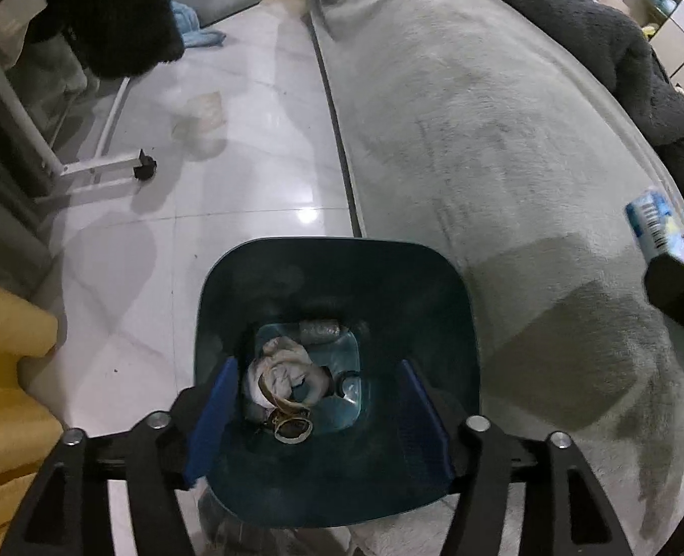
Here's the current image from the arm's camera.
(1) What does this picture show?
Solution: A gripper with two blue-padded fingers is over a dark teal bin holding a few pieces of rubbish, on a shiny tiled floor beside a large surface covered in grey fabric.
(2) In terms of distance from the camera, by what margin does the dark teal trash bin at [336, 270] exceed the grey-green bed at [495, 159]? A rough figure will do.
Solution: 9 centimetres
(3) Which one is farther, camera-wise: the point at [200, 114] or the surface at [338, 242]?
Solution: the point at [200, 114]
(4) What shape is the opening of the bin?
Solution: A square with rounded corners
